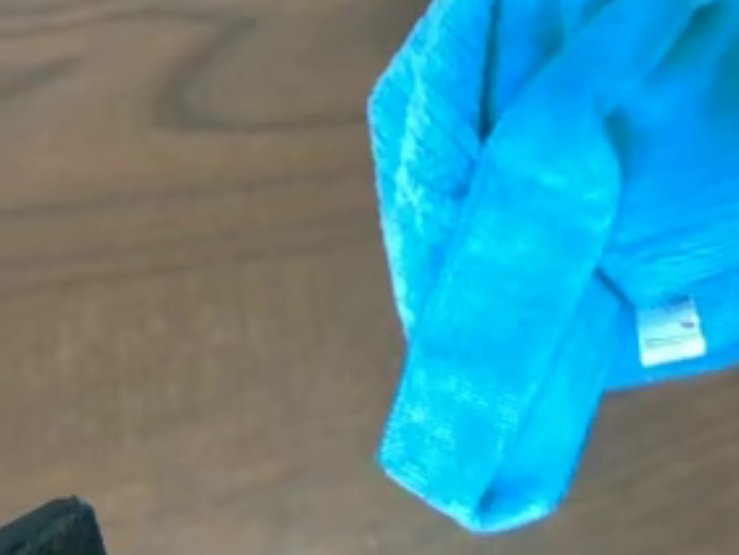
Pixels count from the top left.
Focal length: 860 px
the surface at [236, 273] z-depth (inches) = 12.8
the surface at [259, 83] z-depth (inches) = 13.3
the surface at [550, 104] z-depth (inches) = 10.1
the surface at [626, 381] z-depth (inches) = 11.0
the surface at [299, 218] z-depth (inches) = 12.7
the surface at [151, 284] z-depth (inches) = 13.0
